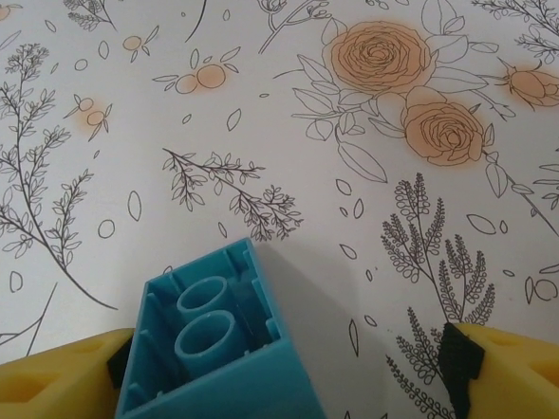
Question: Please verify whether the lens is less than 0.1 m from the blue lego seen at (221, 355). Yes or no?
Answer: yes

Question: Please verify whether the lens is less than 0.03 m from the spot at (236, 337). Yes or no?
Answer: no

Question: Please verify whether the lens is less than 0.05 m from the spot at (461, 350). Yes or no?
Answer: no

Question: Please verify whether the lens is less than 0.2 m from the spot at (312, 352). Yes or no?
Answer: yes

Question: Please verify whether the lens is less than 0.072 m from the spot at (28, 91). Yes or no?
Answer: no

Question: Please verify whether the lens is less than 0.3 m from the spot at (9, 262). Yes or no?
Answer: yes

